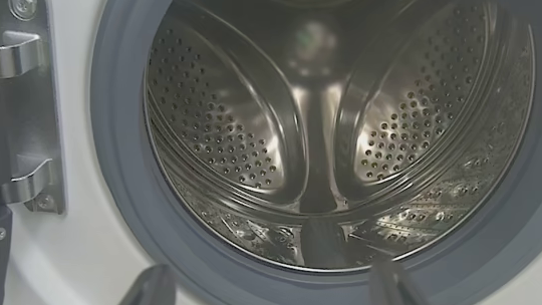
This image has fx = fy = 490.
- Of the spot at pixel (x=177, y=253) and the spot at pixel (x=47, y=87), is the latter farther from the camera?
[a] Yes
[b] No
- [b]
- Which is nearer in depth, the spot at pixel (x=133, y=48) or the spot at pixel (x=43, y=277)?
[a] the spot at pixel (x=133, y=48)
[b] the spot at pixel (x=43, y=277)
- [a]
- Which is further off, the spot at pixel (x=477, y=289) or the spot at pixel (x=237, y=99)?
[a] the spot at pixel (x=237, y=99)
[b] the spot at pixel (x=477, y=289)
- [a]
